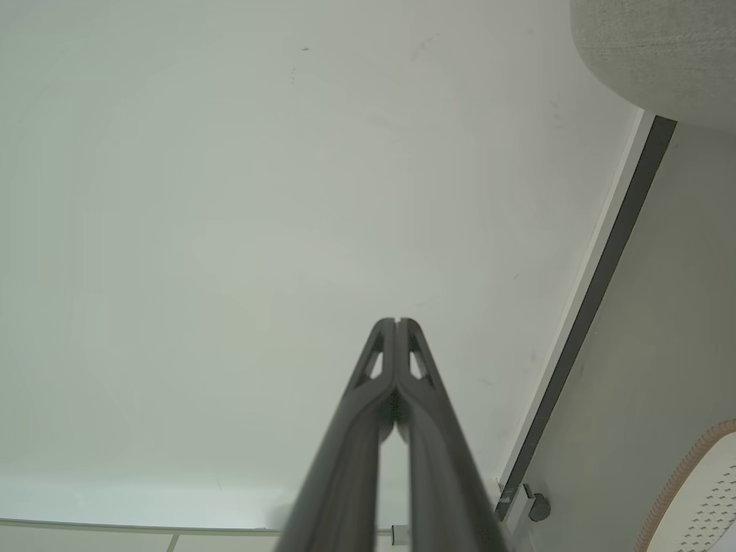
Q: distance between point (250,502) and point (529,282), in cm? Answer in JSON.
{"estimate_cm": 96.9}
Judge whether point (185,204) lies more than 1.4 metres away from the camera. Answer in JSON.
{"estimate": false}
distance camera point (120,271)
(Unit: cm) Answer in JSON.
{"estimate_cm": 72.2}
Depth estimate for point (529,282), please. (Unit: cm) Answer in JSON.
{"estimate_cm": 70.2}
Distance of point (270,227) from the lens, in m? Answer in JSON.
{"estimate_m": 0.675}
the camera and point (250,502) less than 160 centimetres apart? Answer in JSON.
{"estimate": true}
